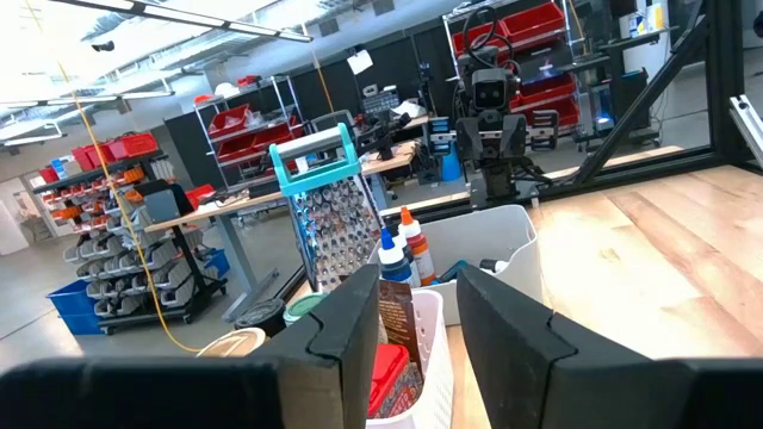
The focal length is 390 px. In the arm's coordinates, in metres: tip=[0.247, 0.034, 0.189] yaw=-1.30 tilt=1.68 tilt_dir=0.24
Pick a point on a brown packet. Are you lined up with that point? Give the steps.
Brown packet: pixel (396, 298)
Where the gripper would land, going straight down: below the picture
Error right in the picture ≈ -0.023 m
Error up in the picture ≈ 0.172 m
Picture right, in the arm's axes = (cos(yaw), sin(yaw)) = (cos(-1.30), sin(-1.30)) = (0.267, -0.964)
Picture up, in the arm's axes = (-sin(yaw), cos(yaw)) = (0.964, 0.267)
Move = error right × picture right + error up × picture up = -0.023 × (0.267, -0.964) + 0.172 × (0.964, 0.267) = (0.160, 0.068) m
Goal = tip + move = (0.247, 0.034) + (0.160, 0.068) = (0.407, 0.102) m
Distance to move = √(0.160² + 0.068²) = 0.174 m
Lined up (within 0.02 m)? 0.174 ≥ 0.02, so no
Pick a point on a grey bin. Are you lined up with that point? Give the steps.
Grey bin: pixel (489, 234)
Where the gripper would land, going straight down: below the picture
Error right in the picture ≈ 0.102 m
Error up in the picture ≈ 0.404 m
Picture right, in the arm's axes = (cos(yaw), sin(yaw)) = (cos(-1.30), sin(-1.30)) = (0.267, -0.964)
Picture up, in the arm's axes = (-sin(yaw), cos(yaw)) = (0.964, 0.267)
Move = error right × picture right + error up × picture up = 0.102 × (0.267, -0.964) + 0.404 × (0.964, 0.267) = (0.417, 0.010) m
Goal = tip + move = (0.247, 0.034) + (0.417, 0.010) = (0.664, 0.044) m
Distance to move = √(0.417² + 0.010²) = 0.417 m
Lined up (within 0.02 m)? 0.417 ≥ 0.02, so no
